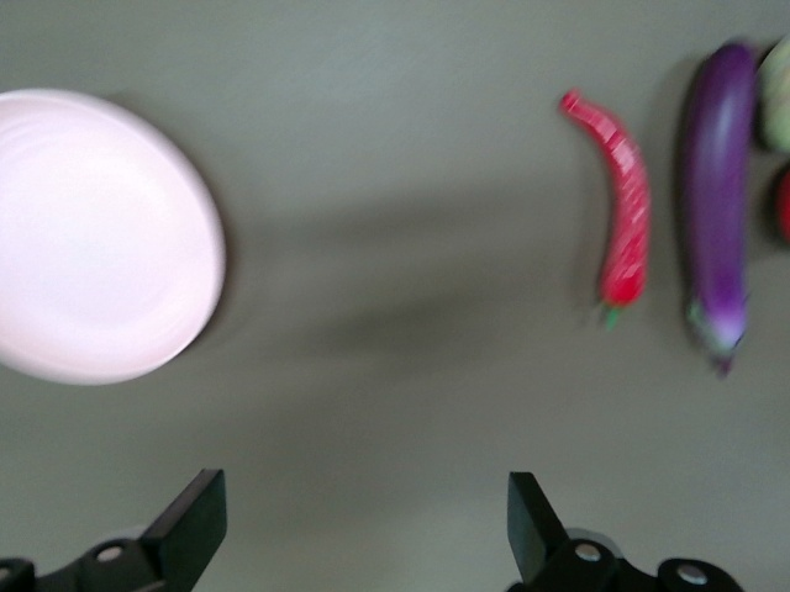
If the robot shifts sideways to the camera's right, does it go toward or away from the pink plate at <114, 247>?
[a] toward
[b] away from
[b]
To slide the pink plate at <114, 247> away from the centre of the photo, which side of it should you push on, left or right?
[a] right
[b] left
[a]
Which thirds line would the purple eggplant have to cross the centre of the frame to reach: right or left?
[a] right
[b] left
[b]
